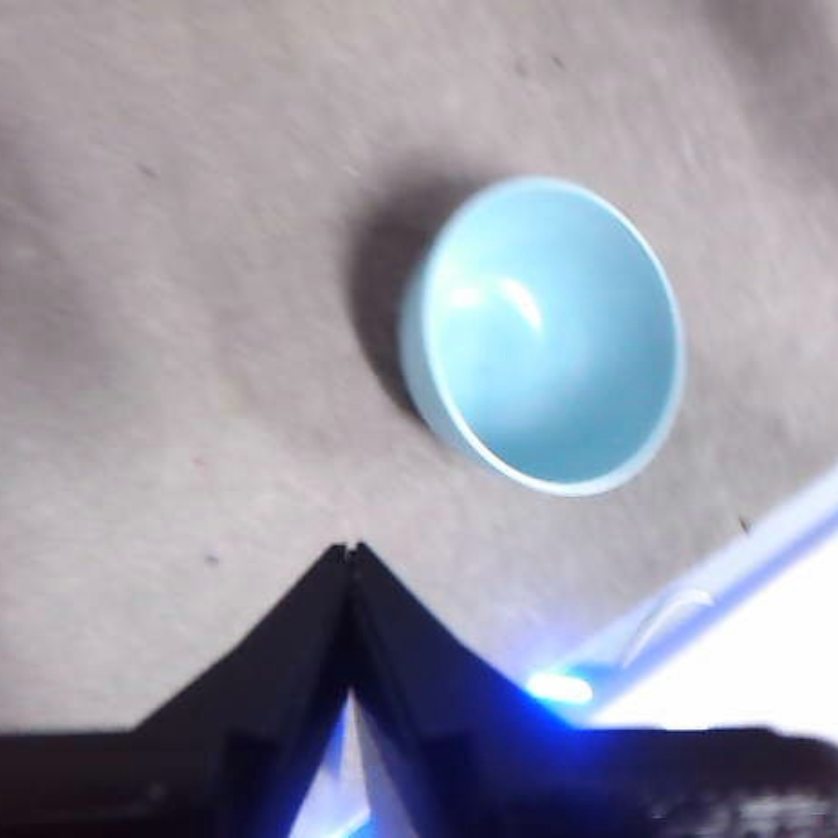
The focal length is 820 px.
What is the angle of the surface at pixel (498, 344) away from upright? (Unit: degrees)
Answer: 82
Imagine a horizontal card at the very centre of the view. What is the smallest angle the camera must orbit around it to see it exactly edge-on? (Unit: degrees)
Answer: 59
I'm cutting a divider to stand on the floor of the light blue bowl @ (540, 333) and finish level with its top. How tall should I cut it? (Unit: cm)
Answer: 5.0
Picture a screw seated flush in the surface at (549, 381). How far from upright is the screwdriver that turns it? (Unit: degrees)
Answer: 31
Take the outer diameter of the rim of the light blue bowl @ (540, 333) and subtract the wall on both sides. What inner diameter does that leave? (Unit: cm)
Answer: 11.3
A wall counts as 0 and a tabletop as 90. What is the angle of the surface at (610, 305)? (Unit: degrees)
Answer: 28
